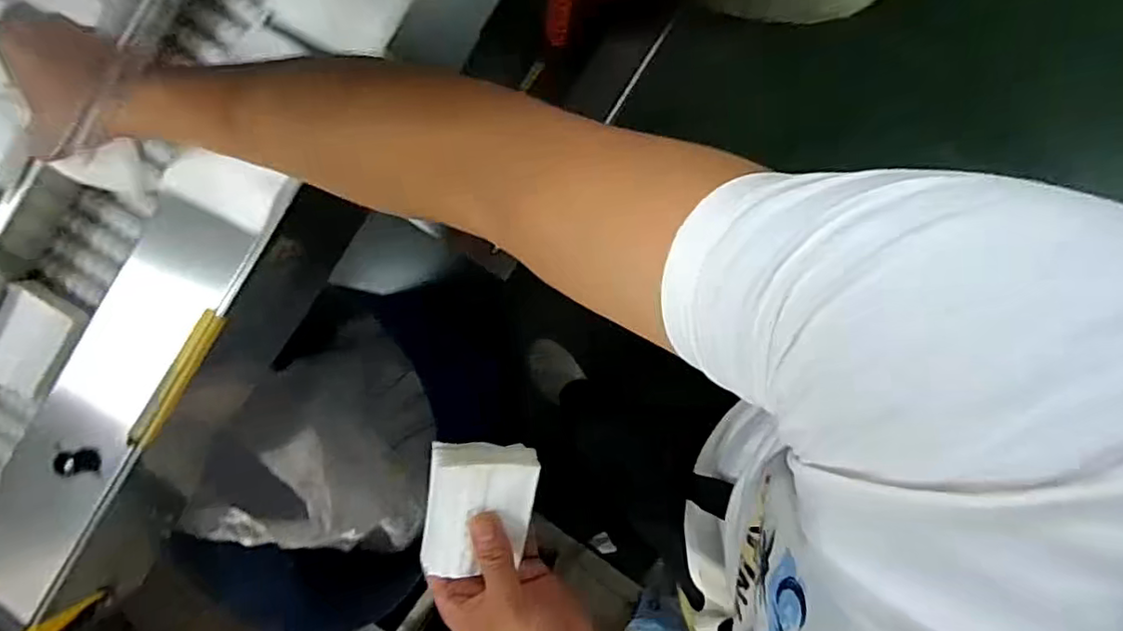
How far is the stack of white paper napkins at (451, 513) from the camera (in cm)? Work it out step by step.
Opposite edges: (470, 442), (470, 578)
Real size ≈ 9.4 cm
Size in pixels = 578 − 442 = 136 px
Focal length ≈ 600 px
Distance = focal length × real size / size in pixels = 600 × 9.4 / 136 = 41.5 cm
